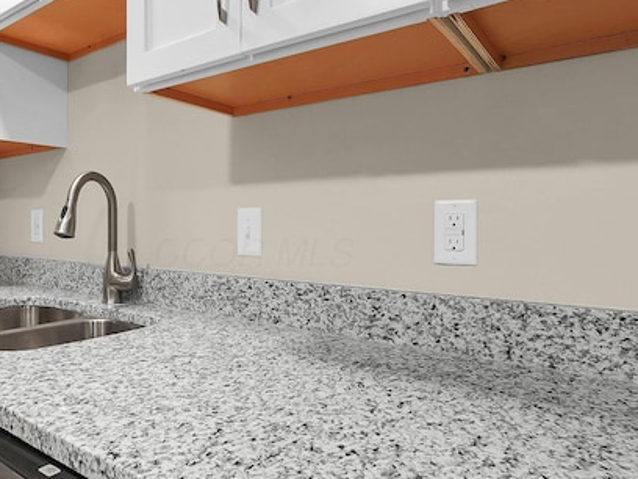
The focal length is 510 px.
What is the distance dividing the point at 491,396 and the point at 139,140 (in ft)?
4.04

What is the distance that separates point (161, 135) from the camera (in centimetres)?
145

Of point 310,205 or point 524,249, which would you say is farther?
point 310,205

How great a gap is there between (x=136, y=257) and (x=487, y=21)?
3.73 feet

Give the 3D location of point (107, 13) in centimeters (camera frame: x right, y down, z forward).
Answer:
(-62, -66, 142)

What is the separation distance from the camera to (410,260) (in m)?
1.04

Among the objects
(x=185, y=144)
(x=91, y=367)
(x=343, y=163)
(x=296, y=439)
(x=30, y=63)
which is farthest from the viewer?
(x=30, y=63)

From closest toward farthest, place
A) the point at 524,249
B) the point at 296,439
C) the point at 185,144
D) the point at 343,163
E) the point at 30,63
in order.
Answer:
the point at 296,439, the point at 524,249, the point at 343,163, the point at 185,144, the point at 30,63

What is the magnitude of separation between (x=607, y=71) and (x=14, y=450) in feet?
3.40

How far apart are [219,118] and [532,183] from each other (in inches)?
30.6

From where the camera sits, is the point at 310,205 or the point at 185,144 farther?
the point at 185,144

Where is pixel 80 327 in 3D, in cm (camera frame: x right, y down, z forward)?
(-66, 25, 133)

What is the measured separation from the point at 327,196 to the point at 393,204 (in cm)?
16

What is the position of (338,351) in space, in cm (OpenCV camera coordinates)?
(3, 21, 94)

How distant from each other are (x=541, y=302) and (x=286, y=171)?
60 centimetres

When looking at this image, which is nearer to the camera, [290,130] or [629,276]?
[629,276]

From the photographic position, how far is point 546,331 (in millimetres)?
889

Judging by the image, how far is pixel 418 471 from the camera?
487 millimetres

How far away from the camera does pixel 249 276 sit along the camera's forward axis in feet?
4.12

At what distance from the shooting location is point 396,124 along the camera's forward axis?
107cm

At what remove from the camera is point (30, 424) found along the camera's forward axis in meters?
0.57

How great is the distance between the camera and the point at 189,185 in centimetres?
139

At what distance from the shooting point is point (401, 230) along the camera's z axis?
1056 mm
